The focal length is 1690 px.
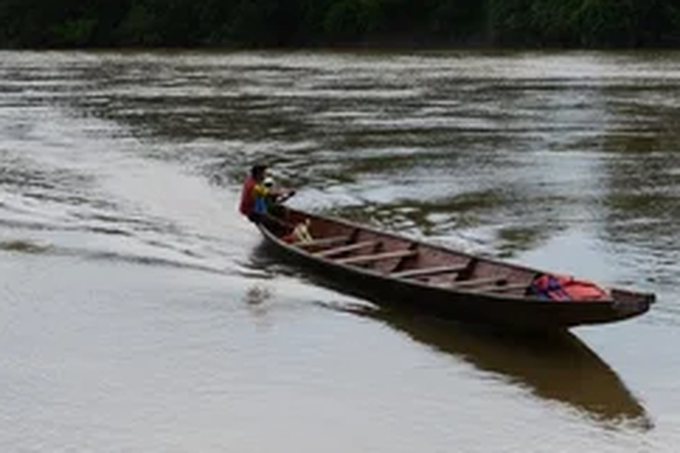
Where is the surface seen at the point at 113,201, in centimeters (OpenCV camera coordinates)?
(-356, -40, 2667)

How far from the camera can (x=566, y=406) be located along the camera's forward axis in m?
13.1

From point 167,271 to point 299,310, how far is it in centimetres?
333

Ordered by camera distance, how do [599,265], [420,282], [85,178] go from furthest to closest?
[85,178] > [599,265] > [420,282]

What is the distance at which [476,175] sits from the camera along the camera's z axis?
2867 centimetres

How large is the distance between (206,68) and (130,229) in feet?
156

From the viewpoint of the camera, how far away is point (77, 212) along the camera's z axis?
25.3 m

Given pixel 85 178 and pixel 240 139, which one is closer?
pixel 85 178

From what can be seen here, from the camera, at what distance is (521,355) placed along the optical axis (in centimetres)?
1494

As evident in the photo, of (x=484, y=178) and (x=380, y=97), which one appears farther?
(x=380, y=97)

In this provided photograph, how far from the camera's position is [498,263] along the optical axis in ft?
55.4

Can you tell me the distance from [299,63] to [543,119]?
120ft

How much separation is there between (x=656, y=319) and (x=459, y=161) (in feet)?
48.4

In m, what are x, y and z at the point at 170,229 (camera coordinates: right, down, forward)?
(-2.42, 0.04, 24.03)

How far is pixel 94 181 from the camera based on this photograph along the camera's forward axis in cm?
2910

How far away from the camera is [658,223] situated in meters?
22.8

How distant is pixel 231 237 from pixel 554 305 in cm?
927

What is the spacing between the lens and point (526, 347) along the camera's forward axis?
49.9ft

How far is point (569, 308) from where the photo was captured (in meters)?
14.4

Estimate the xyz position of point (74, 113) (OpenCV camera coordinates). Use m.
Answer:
(-6.91, -2.92, 44.12)

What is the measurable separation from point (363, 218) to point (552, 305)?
1017 centimetres

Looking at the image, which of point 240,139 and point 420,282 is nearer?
point 420,282

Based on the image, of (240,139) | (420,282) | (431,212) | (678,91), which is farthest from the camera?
(678,91)
